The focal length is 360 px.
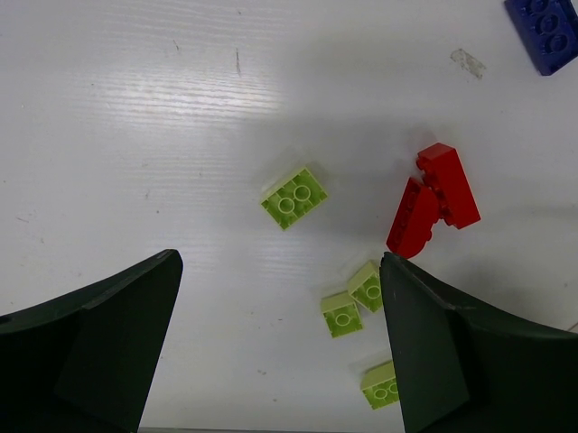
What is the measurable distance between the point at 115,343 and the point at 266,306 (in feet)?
0.811

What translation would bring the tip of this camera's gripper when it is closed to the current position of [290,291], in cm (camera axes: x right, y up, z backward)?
(0.7, -5.1, -18.3)

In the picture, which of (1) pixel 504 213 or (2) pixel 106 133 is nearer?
(2) pixel 106 133

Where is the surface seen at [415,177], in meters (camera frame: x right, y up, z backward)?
(0.106, 0.036, -0.296)

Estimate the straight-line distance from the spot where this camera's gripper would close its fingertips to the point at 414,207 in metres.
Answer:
0.164

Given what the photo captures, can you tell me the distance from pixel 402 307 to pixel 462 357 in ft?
0.139

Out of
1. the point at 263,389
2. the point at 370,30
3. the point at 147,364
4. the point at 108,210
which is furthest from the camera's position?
the point at 263,389

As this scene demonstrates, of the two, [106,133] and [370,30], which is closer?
[370,30]

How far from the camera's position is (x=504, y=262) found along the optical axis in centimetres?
32.3

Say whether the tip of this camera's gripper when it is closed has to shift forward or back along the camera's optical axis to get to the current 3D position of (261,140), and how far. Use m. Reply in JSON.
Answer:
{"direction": "forward", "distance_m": 0.136}

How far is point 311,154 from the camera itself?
11.40 inches

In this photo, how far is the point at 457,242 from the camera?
316 millimetres

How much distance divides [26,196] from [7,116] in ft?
0.215

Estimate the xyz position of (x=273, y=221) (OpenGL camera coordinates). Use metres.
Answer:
(-0.014, -0.001, -0.309)

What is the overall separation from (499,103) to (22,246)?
1.394 ft

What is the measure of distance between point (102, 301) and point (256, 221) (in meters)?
0.220

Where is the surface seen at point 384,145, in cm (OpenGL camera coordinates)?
(7.7, 6.0, -28.7)

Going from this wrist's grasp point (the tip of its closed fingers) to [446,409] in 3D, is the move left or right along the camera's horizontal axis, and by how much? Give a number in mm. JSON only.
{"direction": "right", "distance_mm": 42}

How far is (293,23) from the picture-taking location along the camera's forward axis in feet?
0.844

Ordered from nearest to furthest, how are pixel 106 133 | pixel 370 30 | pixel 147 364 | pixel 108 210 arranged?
pixel 147 364
pixel 370 30
pixel 106 133
pixel 108 210

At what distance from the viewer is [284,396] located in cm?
37.7

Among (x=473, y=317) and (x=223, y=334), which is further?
(x=223, y=334)

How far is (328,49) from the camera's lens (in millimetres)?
263

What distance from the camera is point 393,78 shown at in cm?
27.0

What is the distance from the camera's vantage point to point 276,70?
0.268 meters

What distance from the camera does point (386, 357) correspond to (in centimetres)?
36.0

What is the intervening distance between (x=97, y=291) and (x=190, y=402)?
337 mm
